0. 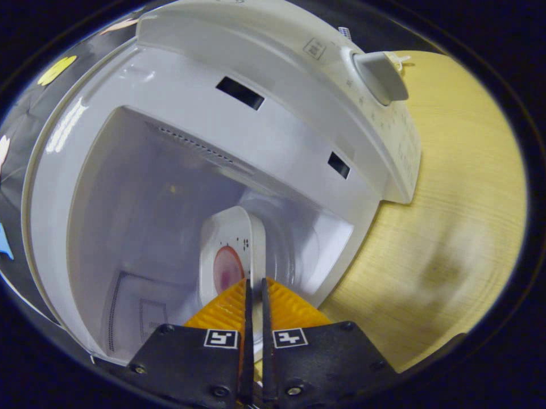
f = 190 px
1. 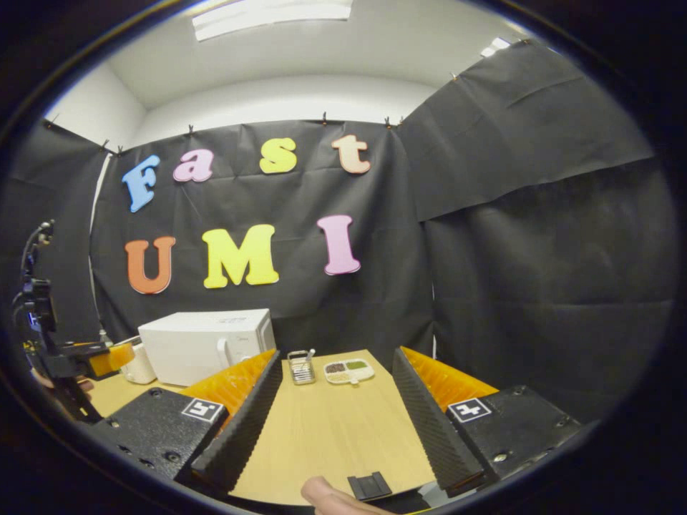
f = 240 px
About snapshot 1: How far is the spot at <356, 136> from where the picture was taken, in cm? 113.3 cm
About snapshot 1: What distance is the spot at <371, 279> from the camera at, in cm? 105.2 cm
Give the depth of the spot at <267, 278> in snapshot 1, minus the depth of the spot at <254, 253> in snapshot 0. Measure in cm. 82.5 cm
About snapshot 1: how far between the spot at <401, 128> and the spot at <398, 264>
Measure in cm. 88.3 cm
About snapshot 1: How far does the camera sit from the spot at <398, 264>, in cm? 106.8 cm
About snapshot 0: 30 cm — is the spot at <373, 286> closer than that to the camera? yes
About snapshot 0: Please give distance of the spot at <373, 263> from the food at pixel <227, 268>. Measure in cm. 14.5 cm
